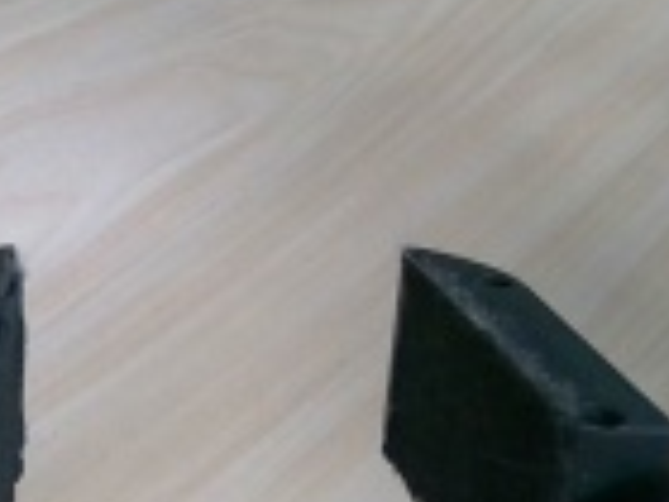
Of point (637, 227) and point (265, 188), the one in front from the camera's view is point (265, 188).
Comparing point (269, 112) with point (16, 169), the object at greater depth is point (269, 112).
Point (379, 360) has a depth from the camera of 32.1 centimetres.
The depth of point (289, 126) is 35.5 centimetres.
